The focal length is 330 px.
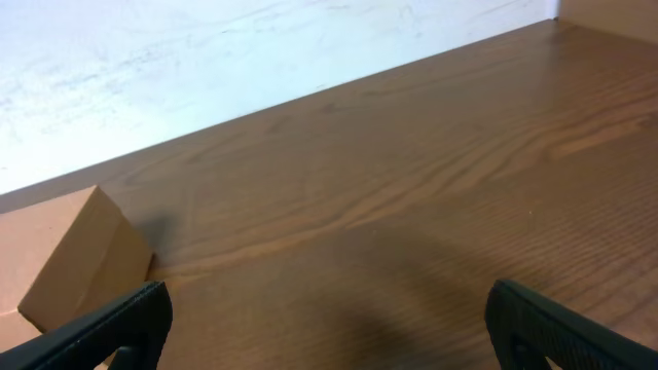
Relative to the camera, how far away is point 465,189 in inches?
13.12

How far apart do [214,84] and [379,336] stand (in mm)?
490

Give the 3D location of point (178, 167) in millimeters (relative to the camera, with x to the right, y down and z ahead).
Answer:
(-229, -26, 517)

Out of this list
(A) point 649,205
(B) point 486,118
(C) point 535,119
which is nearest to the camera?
(A) point 649,205

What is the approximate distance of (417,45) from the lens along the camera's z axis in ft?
1.978

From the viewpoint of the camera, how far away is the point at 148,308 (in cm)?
8.5

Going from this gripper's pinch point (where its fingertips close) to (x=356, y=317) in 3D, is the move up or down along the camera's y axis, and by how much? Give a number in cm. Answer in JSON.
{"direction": "down", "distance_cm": 6.8}

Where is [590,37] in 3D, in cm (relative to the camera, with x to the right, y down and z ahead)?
(41.8, -23.1, 52.2)

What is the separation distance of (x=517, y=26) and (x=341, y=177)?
49.7 cm

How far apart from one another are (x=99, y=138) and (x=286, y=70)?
35.0 cm

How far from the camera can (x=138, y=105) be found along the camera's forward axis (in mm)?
564

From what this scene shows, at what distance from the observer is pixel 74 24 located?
1.578 feet

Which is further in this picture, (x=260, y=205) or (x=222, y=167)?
(x=222, y=167)

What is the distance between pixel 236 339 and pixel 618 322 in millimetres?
267

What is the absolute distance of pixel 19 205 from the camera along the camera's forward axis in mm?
549

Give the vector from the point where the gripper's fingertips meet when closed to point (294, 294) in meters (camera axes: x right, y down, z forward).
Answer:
(-0.027, 0.060, 0.192)

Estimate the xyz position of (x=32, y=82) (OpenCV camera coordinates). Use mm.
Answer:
(-455, -157, 513)

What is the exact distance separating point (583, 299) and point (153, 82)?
0.614 meters

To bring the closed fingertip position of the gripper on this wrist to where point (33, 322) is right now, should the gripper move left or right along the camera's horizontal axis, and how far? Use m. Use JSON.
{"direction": "left", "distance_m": 0.189}

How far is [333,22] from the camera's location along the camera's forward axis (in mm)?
552

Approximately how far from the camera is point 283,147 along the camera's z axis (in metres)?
0.486

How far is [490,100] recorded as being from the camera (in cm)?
45.1

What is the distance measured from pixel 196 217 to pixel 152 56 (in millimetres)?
297

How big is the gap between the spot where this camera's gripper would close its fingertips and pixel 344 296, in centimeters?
18.9

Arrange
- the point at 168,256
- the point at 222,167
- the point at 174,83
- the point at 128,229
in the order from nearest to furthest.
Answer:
the point at 128,229 → the point at 168,256 → the point at 222,167 → the point at 174,83

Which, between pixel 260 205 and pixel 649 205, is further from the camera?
pixel 260 205

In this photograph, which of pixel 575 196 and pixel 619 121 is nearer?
pixel 575 196
